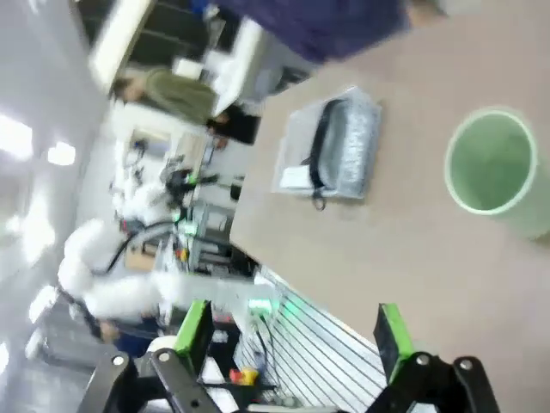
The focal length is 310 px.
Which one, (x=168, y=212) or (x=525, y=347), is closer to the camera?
(x=525, y=347)

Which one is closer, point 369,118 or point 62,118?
point 369,118

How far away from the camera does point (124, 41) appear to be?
400.9cm

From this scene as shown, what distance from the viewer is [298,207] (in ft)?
2.586

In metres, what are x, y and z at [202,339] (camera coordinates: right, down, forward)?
(-0.030, 0.052, 0.119)

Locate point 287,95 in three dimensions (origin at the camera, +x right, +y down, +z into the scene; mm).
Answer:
(42, -415, 1038)

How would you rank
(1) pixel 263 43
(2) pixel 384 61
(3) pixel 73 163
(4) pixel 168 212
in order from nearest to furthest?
1. (2) pixel 384 61
2. (4) pixel 168 212
3. (1) pixel 263 43
4. (3) pixel 73 163

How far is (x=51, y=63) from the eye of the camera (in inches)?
83.66

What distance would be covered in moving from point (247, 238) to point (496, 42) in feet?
2.951

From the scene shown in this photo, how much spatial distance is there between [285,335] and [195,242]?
5.149ft

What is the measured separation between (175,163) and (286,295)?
585mm

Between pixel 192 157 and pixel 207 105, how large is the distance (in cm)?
48.9

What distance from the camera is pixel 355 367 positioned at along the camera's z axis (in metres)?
0.644

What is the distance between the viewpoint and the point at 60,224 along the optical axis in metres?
3.689

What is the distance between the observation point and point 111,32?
3.860 metres

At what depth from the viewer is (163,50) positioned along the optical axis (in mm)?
4362

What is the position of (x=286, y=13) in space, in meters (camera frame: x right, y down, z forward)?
(0.026, -0.476, 0.634)

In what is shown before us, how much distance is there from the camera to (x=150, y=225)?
1.062m

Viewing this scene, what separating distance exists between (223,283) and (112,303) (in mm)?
375

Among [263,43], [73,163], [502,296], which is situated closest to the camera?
[502,296]

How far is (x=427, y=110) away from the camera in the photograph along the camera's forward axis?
46.6 centimetres

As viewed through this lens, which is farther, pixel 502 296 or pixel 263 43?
pixel 263 43

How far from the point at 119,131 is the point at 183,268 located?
358.4 cm
